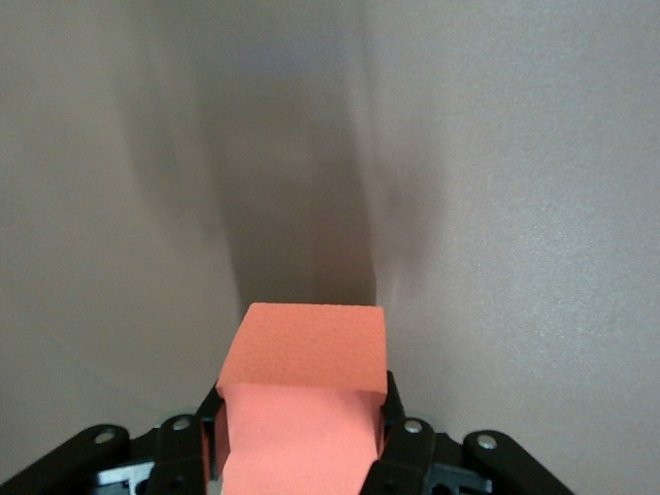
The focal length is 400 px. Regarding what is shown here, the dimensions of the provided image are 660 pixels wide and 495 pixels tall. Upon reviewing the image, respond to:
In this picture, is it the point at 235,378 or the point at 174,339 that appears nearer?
the point at 235,378

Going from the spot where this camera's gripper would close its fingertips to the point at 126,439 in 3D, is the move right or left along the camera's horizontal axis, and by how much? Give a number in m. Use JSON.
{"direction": "left", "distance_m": 0.046}

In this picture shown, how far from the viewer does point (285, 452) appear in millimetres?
144

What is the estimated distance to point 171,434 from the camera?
110 mm

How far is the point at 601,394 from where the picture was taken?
18.1 centimetres

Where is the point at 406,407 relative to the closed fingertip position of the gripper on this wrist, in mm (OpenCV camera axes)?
(49, 19, 43)

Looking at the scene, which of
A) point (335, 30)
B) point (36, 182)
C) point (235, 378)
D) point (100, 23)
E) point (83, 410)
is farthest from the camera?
point (83, 410)

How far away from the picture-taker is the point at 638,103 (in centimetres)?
14.4

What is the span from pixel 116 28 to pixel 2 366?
0.792 feet

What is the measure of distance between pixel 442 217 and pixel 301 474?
0.117m

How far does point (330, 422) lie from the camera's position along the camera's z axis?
0.450ft

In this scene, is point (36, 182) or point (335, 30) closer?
point (335, 30)

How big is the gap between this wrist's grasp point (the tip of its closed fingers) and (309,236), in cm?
7.4

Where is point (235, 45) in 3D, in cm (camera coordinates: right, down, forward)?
(-4.2, -8.9, 17.1)

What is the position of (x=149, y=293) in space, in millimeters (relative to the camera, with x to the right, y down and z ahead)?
(-104, 23, 224)

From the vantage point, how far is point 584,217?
0.160 metres

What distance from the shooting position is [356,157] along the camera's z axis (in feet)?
0.571

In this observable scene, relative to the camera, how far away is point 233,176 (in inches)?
7.49

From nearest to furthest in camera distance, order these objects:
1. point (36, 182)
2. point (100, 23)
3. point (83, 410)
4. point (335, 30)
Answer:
1. point (335, 30)
2. point (100, 23)
3. point (36, 182)
4. point (83, 410)

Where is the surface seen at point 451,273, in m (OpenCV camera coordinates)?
(0.053, 0.010, 0.180)

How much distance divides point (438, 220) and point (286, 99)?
0.278ft

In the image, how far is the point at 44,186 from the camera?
21.8 cm

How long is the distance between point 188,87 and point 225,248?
77 millimetres

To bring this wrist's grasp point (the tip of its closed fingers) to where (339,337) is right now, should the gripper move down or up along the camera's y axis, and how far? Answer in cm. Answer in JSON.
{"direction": "up", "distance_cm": 2.9}

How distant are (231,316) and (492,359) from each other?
134 millimetres

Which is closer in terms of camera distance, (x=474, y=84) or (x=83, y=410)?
(x=474, y=84)

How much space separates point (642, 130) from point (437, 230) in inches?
3.25
